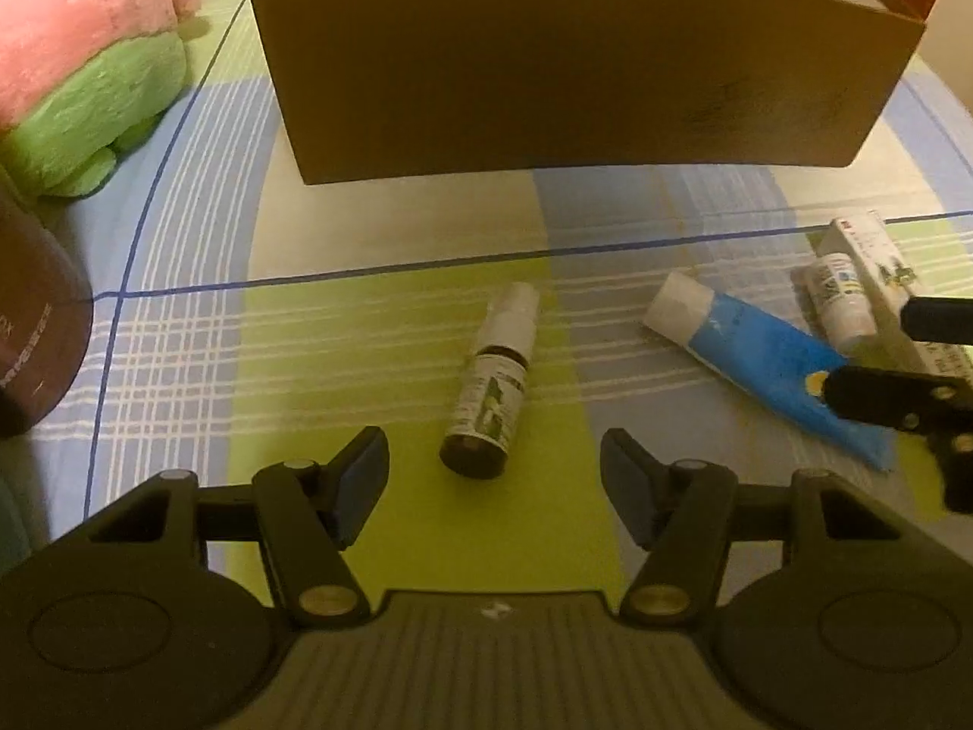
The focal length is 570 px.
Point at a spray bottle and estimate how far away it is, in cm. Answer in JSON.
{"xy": [492, 386], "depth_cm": 20.5}
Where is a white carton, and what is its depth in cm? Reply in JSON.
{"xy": [890, 276], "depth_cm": 23.7}
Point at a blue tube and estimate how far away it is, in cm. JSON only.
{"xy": [753, 352], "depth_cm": 21.4}
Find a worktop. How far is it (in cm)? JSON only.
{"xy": [208, 306], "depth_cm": 24.5}
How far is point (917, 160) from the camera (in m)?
0.329
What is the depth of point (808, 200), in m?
0.296
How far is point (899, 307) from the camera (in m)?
0.227
